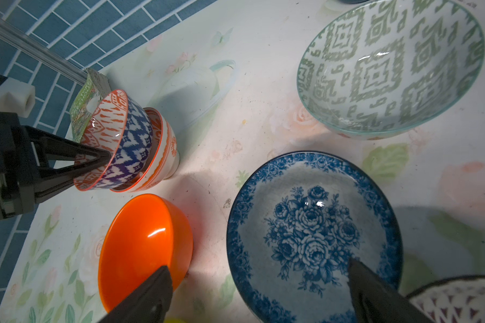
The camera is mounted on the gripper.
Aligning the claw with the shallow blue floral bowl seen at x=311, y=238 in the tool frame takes 0.049 meters to the right and 0.041 meters down.
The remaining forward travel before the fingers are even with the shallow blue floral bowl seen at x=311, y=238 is 0.060 meters.
